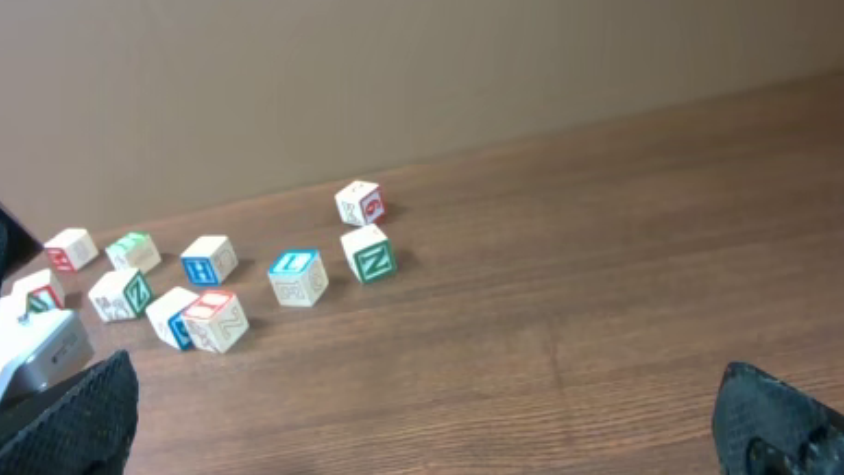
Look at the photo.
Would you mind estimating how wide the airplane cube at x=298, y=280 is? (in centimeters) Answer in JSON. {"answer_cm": 3.9}
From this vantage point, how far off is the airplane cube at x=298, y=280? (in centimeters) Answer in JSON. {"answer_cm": 43.5}
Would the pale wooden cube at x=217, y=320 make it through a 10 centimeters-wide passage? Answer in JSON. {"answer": true}
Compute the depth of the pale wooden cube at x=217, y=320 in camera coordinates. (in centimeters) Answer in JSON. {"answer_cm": 41.2}
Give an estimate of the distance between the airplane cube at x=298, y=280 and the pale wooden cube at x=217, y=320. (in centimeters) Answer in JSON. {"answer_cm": 6.1}
